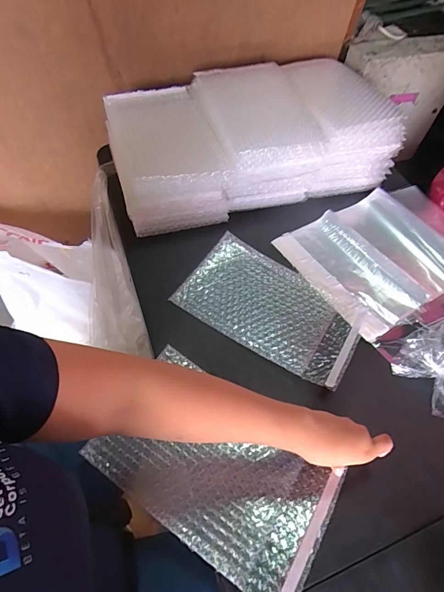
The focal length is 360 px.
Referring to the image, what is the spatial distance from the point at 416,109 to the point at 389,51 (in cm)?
22.5

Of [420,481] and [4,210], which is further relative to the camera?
[4,210]

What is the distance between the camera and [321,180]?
29.85 inches

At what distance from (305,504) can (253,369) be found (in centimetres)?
18.9

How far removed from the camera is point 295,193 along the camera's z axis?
30.12 inches

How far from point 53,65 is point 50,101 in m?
0.082

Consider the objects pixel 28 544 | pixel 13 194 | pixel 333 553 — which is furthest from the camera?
pixel 13 194

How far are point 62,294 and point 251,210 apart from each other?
59.7cm

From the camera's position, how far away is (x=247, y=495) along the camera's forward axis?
0.452 meters

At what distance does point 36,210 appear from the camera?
1.117 meters

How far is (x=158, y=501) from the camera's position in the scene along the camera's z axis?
1.455 ft

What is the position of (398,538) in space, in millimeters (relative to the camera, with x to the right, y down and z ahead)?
(218, 300, 443)

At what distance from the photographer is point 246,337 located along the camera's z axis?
0.583m

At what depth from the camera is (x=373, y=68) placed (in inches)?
35.37

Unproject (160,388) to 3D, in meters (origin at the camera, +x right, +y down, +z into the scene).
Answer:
(-0.053, 0.081, 0.311)

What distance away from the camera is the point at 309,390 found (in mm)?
542

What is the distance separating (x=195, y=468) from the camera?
46.7 cm

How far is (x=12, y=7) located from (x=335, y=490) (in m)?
0.988

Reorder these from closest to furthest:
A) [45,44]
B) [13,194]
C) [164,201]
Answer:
[164,201] → [45,44] → [13,194]

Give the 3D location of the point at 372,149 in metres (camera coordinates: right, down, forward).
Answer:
(0.311, -0.302, 0.740)

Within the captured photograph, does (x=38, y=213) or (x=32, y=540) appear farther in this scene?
(x=38, y=213)

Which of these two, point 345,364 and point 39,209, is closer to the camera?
point 345,364

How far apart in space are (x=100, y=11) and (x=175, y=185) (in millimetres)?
442
